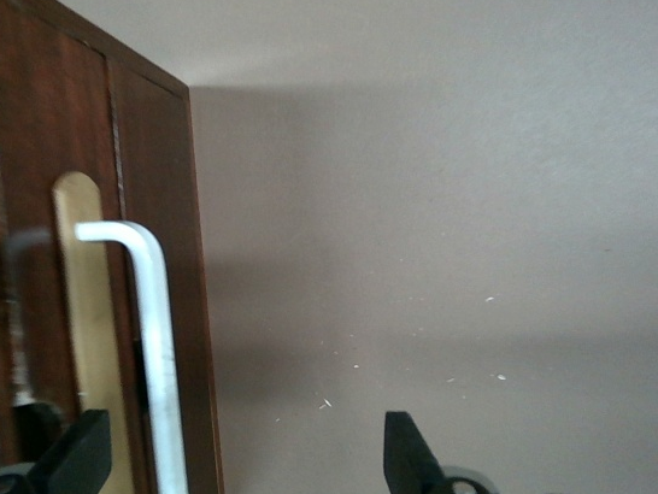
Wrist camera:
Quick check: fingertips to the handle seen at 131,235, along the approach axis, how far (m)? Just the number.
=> 0.03
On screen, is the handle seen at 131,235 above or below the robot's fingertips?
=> above
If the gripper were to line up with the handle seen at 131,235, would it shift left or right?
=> left
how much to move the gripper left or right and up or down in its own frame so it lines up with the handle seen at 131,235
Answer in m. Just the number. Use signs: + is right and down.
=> (-0.05, -0.07)
